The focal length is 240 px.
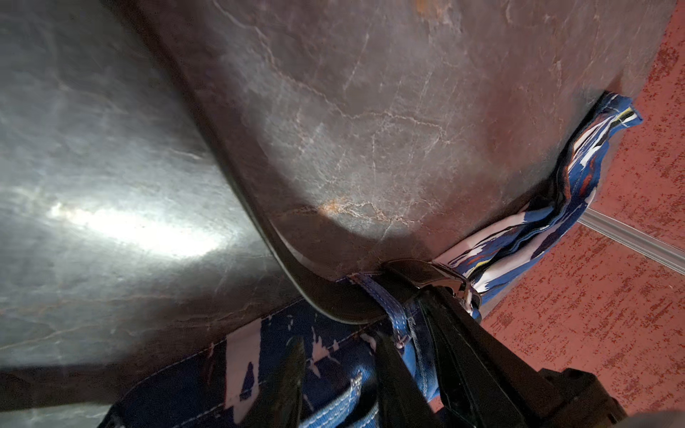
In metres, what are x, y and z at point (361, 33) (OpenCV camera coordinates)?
(0.009, -0.068, 0.097)

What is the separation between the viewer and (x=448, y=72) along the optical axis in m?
0.132

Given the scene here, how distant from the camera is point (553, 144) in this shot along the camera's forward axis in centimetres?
26.9

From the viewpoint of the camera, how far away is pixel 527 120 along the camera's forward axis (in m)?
0.209

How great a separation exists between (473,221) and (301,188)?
0.223 m

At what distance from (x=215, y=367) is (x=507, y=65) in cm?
25.1

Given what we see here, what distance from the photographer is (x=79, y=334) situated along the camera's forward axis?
101mm

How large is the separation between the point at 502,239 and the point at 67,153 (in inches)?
15.00

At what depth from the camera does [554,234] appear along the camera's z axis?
1.077 ft

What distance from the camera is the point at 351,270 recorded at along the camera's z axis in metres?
0.187

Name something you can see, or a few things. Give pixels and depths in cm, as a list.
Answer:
- buckle [455, 285]: 20.8 cm

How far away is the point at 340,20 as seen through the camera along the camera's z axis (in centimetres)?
9.1

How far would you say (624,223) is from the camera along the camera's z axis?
0.584m

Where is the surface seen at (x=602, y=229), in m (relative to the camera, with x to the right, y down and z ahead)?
(0.678, 0.040, 0.617)

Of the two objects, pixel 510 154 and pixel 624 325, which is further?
pixel 624 325

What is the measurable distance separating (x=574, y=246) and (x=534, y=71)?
0.704 metres

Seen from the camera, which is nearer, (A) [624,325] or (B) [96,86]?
(B) [96,86]

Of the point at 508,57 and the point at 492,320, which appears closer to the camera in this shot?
the point at 508,57
